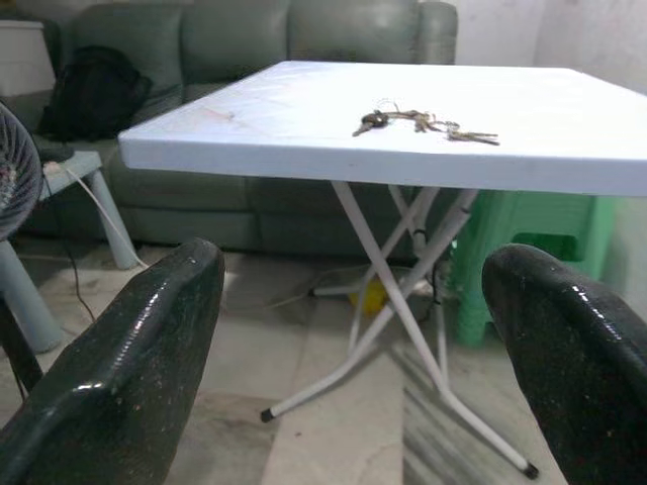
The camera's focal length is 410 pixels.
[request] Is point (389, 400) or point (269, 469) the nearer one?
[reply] Point (269, 469).
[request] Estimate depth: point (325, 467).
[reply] Looks like 86.1 centimetres.
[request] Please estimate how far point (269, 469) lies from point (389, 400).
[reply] roughly 31.8 centimetres
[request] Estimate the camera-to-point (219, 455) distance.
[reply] 88.8 centimetres, roughly.
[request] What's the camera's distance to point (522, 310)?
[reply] Estimated at 8.4 centimetres.
